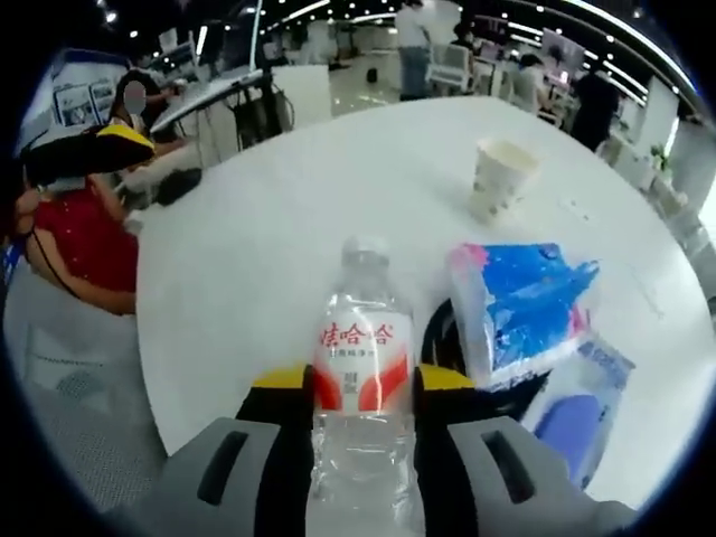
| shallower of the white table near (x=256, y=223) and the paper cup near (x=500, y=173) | the paper cup |
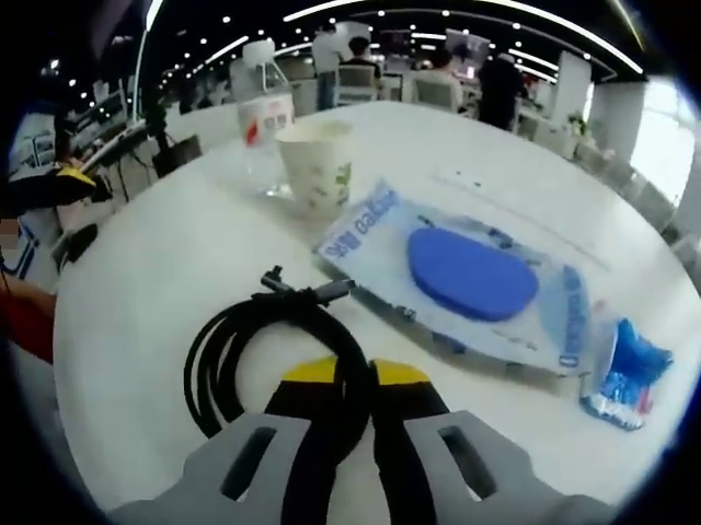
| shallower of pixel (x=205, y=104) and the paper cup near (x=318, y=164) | the paper cup near (x=318, y=164) |
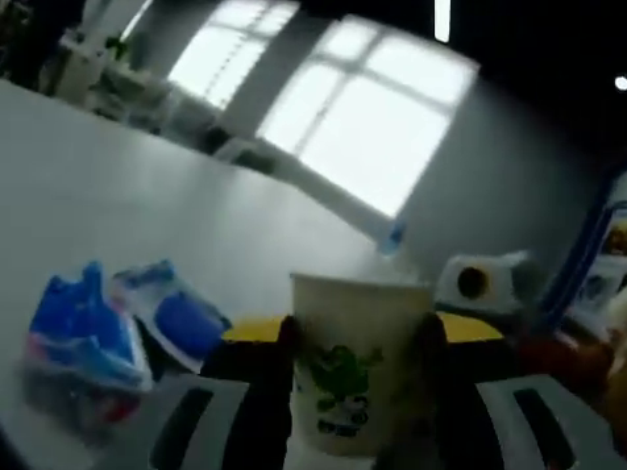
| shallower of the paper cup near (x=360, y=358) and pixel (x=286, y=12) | the paper cup near (x=360, y=358) |
